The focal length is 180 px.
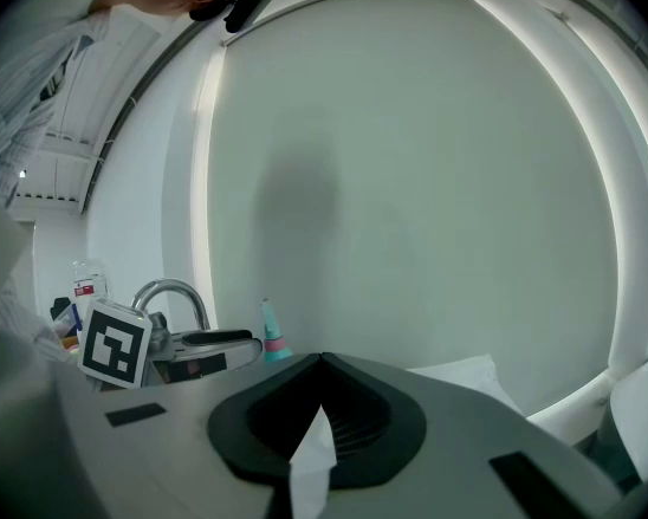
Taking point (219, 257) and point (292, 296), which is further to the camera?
point (219, 257)

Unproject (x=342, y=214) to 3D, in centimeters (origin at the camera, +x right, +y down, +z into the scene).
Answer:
(4.8, -11.8, 46.0)

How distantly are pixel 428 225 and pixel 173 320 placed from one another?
79.6cm

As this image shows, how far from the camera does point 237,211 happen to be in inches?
22.49

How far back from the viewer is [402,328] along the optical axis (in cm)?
41.2

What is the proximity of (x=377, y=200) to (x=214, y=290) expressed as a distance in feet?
2.079

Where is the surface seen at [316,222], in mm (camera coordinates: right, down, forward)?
(-21, -100, 481)

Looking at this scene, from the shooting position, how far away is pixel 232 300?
0.576 meters

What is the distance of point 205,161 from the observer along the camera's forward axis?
643 mm

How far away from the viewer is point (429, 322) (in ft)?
1.288

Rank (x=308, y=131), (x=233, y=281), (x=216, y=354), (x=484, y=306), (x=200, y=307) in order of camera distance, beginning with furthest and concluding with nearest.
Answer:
(x=233, y=281) → (x=308, y=131) → (x=484, y=306) → (x=200, y=307) → (x=216, y=354)

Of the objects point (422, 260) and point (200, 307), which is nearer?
point (200, 307)

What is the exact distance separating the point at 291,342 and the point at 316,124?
2.208ft

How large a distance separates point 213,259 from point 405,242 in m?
0.644

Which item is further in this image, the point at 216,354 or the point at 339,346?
the point at 339,346

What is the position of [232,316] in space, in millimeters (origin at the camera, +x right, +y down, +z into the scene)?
(-327, 201, 578)

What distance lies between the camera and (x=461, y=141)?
0.364 meters

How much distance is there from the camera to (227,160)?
59.6cm

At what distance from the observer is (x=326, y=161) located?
1.552 ft

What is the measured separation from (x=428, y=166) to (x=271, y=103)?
0.602 meters

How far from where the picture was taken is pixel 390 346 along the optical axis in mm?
419

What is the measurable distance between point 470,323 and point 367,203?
15.94 inches

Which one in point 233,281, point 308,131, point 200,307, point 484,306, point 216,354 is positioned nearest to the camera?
point 216,354
